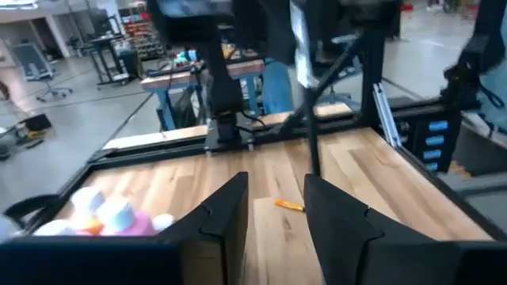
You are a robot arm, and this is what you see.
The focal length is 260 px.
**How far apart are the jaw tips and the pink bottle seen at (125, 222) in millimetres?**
203 millimetres

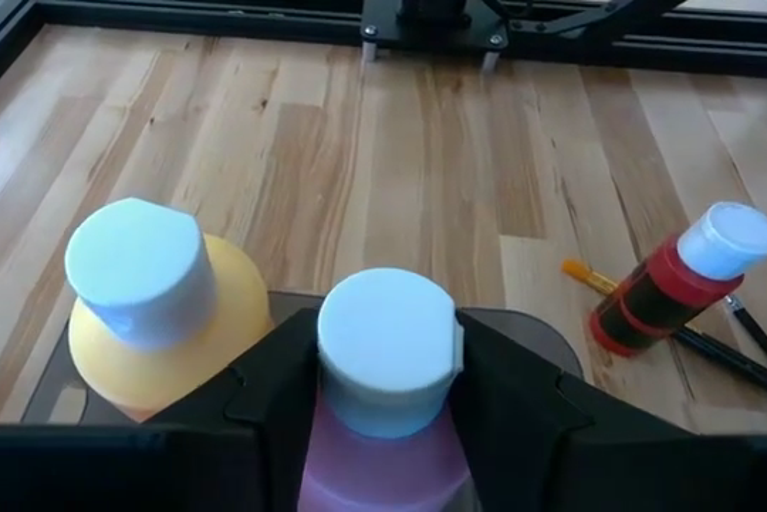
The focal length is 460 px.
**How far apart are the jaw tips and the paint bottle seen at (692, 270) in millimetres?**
170 millimetres

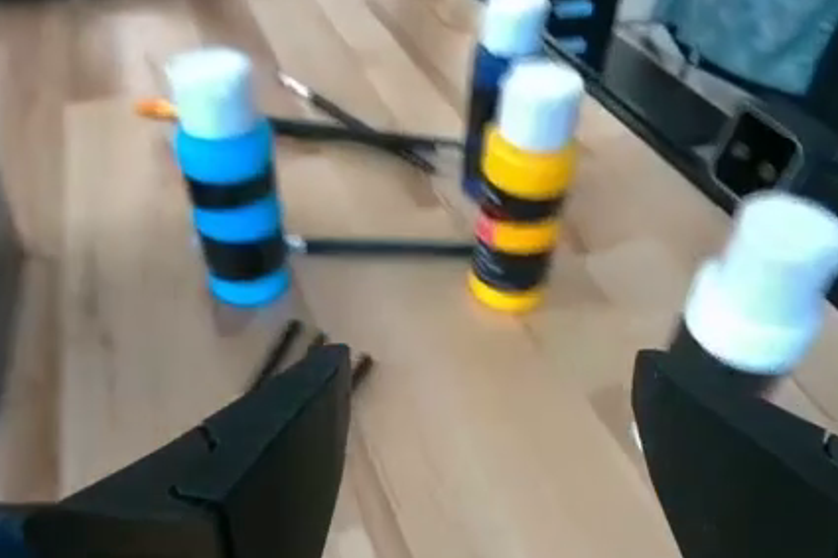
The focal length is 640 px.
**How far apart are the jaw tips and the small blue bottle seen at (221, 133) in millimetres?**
147 millimetres

